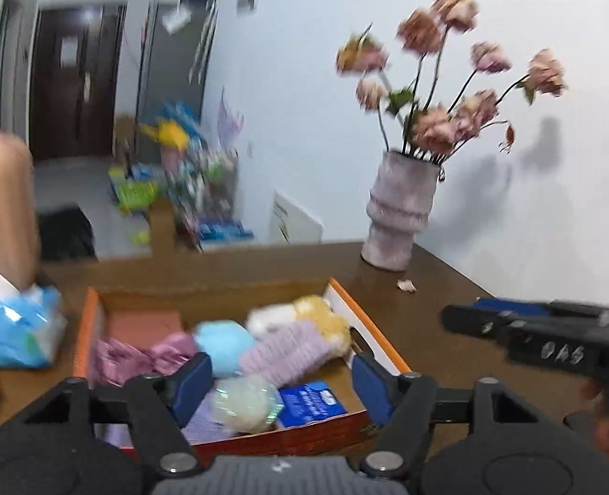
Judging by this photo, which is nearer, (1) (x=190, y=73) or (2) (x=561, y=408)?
(2) (x=561, y=408)

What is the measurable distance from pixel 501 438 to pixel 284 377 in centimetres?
32.2

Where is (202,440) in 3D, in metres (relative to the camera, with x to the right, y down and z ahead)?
(-0.088, 0.169, 0.268)

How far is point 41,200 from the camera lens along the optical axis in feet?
8.446

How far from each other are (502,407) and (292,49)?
1.678m

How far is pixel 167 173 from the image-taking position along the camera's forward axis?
255.7cm

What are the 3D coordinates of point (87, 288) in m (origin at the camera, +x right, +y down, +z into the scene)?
(-0.339, 0.059, 0.475)

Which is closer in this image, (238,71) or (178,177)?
(238,71)

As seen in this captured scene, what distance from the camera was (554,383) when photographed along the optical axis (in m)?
0.465

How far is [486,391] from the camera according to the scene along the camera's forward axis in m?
0.086

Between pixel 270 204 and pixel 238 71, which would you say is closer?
pixel 270 204

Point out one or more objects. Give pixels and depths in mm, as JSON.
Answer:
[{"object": "desk", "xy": [450, 278], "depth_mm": 765}]

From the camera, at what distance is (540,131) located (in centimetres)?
59.6

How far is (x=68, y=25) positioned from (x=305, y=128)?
152.82 inches

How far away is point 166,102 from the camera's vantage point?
8.462 feet

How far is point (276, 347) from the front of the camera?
368mm

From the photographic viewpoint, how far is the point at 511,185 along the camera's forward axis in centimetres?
67.8

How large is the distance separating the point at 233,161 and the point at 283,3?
3.207 feet
